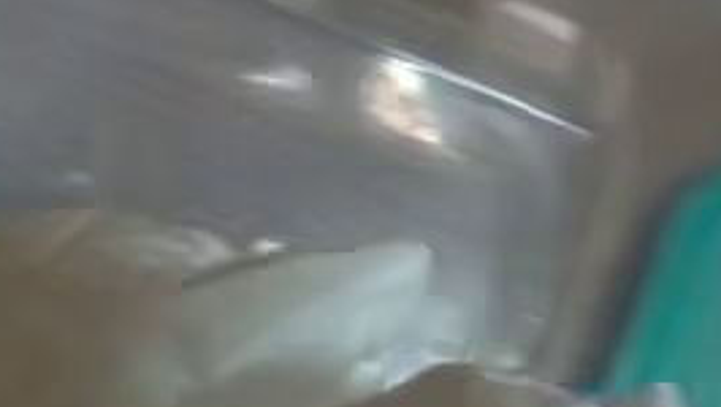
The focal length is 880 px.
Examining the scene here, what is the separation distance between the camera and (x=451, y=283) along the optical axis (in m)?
0.291

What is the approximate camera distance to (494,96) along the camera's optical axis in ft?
1.001

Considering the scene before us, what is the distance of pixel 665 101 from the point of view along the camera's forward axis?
1.041ft

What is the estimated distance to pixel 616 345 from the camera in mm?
297

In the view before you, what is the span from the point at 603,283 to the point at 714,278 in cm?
3.6

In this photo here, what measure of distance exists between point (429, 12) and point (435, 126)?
0.036 meters

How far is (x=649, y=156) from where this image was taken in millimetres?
313

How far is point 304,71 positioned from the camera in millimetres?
297

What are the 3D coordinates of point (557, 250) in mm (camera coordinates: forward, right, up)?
(300, 61, -16)

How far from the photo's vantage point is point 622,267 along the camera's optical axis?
0.995 feet

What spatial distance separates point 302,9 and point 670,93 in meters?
0.124

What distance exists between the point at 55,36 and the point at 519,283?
17.2 centimetres

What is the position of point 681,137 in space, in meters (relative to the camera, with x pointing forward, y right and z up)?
(0.317, 0.103, 0.021)

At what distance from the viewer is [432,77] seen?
303mm

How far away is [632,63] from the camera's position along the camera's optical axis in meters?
0.285

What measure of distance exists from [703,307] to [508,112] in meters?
0.088

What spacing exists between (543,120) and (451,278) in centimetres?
6.1

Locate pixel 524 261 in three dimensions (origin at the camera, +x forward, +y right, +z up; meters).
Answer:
(0.298, 0.051, -0.019)
